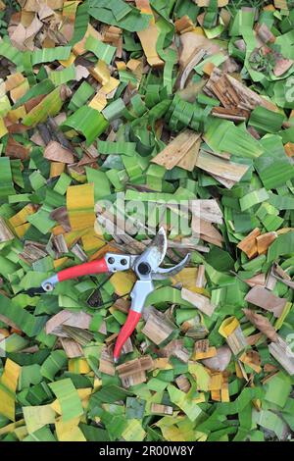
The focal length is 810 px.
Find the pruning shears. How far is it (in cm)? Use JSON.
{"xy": [124, 263], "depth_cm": 100.3}
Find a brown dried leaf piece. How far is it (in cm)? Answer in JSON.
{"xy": [176, 149], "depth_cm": 103.0}
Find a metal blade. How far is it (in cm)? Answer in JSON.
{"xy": [152, 255], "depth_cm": 99.9}
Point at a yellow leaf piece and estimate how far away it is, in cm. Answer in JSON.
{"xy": [80, 206], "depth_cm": 101.4}
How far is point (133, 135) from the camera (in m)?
1.035
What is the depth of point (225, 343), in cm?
104.3
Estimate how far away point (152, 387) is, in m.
1.024
